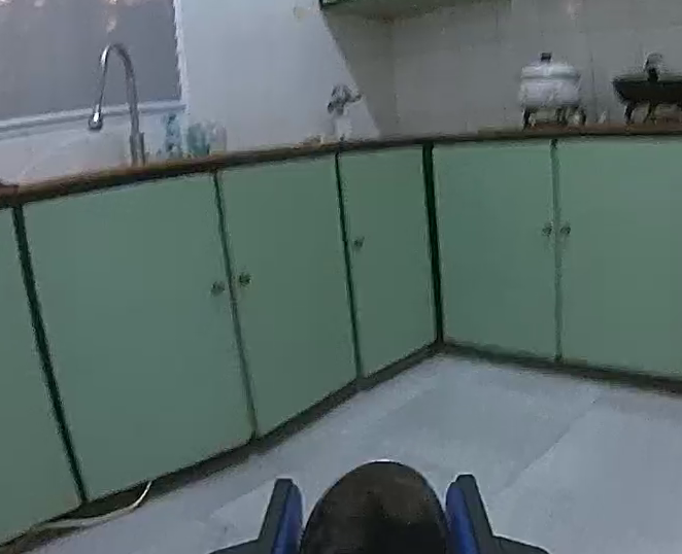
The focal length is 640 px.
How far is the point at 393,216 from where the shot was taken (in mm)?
2023

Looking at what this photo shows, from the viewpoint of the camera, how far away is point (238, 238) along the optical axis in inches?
61.16

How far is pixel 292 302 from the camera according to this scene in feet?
5.587

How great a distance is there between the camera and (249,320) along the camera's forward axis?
1.594 metres

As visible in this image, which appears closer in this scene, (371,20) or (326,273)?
(326,273)

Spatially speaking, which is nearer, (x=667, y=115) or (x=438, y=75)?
(x=667, y=115)

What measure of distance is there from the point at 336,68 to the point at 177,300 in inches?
57.85

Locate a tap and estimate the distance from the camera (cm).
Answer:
(135, 133), 176.8 cm

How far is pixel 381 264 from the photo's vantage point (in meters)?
1.995

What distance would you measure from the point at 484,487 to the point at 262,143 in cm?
148.1

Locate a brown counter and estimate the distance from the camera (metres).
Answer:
[579, 137], 1.725 metres

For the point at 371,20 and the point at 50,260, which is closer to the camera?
the point at 50,260

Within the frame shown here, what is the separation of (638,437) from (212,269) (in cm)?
115.9

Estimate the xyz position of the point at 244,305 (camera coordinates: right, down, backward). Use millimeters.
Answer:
(-243, 70, -1580)

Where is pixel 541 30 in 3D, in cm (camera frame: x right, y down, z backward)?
(76.8, -98.1, -225.9)

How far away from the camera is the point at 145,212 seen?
137.3 cm

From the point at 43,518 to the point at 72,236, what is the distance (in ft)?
2.055

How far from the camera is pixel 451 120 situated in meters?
2.634

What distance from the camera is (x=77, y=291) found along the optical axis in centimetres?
127.6
